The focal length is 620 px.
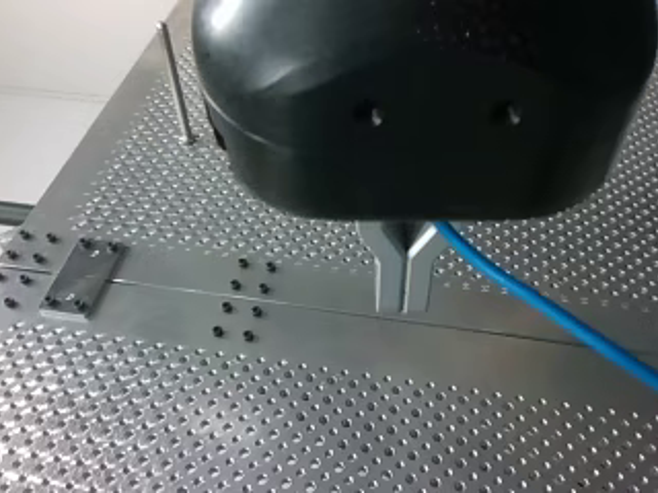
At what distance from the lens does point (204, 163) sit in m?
0.783

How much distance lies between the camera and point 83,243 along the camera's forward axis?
26.94 inches

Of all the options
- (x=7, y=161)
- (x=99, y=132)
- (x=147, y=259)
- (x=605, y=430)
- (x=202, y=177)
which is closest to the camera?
(x=605, y=430)

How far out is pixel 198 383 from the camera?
572 millimetres

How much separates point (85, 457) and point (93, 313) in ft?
0.500

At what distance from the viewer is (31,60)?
1.974m

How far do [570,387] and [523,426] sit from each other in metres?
0.065

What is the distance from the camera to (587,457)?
1.692 feet

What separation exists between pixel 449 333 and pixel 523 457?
0.135 metres

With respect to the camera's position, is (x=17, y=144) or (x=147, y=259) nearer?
(x=147, y=259)

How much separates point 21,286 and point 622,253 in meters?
0.633

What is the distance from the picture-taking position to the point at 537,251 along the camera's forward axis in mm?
677

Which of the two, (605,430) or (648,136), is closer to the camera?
(605,430)

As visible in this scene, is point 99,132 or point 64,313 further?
point 99,132

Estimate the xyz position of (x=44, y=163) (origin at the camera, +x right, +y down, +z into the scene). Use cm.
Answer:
(-81.3, -23.7, 184.1)

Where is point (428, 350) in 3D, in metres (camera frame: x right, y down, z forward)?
(0.095, 0.099, 0.591)

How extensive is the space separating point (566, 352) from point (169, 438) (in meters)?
0.372

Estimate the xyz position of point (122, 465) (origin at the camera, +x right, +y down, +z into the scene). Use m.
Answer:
(-0.169, 0.180, 0.517)

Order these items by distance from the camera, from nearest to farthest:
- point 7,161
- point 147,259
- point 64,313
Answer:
point 64,313 < point 147,259 < point 7,161

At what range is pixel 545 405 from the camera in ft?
1.802

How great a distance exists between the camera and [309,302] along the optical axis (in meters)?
0.632

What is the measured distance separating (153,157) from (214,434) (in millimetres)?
392

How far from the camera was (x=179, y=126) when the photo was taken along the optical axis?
794 mm
